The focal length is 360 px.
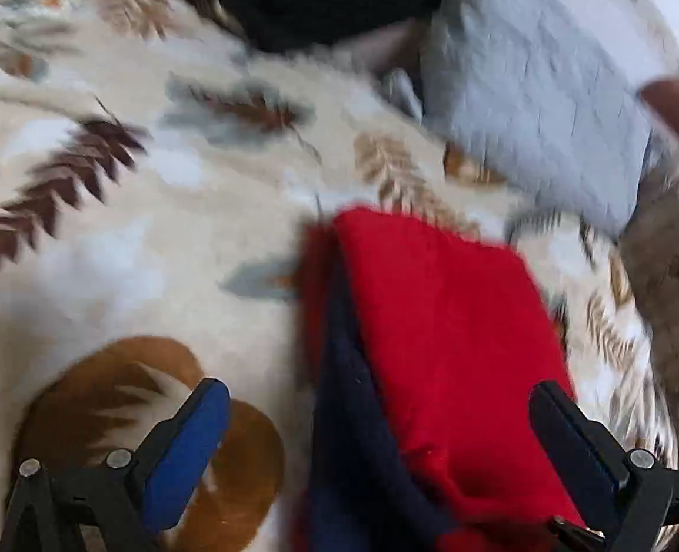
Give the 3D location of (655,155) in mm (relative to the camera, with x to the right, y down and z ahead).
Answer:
(710, -282, 553)

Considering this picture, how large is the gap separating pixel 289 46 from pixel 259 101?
142 millimetres

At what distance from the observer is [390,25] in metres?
0.450

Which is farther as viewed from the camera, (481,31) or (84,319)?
(481,31)

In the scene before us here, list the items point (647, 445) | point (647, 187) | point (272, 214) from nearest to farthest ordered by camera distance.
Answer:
point (272, 214) < point (647, 445) < point (647, 187)

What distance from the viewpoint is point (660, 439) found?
357 millimetres

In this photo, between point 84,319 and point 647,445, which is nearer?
point 84,319

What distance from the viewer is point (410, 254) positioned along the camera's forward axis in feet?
0.744

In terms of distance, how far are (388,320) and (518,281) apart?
0.151 m

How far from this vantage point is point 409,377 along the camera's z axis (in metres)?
0.170

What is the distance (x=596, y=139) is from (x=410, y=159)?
15.74 inches

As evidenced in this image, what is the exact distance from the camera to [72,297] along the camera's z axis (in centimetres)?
15.4

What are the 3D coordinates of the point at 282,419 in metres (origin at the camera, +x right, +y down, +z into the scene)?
(-0.032, 0.076, 0.183)

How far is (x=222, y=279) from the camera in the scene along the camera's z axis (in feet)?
0.677

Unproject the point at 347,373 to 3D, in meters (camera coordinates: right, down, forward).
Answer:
(0.003, 0.048, 0.173)

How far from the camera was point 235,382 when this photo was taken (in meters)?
0.179

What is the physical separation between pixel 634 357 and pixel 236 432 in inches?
23.27

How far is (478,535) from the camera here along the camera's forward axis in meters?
0.114

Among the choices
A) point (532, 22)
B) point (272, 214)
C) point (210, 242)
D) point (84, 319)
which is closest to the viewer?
point (84, 319)

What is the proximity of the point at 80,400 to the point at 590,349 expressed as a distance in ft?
1.729

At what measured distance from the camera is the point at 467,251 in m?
0.269

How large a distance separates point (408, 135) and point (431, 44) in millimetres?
151
